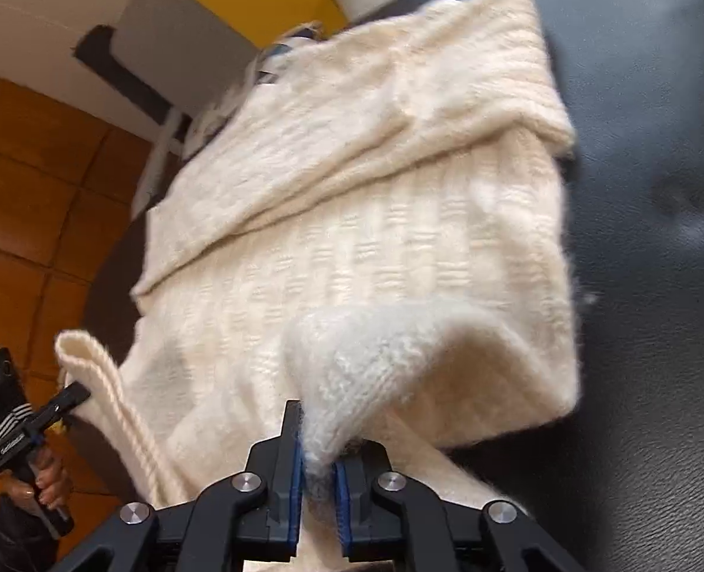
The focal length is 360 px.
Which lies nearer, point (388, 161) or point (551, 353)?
point (551, 353)

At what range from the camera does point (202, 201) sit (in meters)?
0.335

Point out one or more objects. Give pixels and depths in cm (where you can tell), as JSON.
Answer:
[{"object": "sweater", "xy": [381, 232], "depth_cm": 19.1}, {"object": "black leather-look tabletop", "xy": [676, 268]}]

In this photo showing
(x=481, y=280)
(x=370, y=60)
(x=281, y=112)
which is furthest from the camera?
(x=281, y=112)

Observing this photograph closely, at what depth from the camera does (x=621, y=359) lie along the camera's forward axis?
0.351ft

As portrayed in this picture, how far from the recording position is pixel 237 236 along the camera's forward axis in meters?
0.291

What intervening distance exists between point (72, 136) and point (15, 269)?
649 millimetres

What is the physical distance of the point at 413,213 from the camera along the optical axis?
0.181m

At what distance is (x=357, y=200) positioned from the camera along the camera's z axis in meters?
0.212

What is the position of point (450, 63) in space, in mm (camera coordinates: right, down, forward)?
(61, -132, 179)

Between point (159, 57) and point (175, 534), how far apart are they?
3.989 feet

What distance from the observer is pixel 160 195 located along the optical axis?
0.614 metres

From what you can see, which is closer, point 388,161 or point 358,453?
point 358,453

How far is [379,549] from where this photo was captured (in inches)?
2.43

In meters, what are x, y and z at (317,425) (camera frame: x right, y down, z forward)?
(-0.010, 0.040, 0.099)

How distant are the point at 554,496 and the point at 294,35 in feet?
3.114

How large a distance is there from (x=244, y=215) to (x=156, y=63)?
1021mm

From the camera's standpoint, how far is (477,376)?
11.9cm
